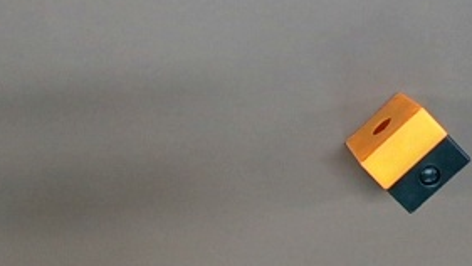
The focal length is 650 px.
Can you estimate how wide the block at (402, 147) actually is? 84 mm
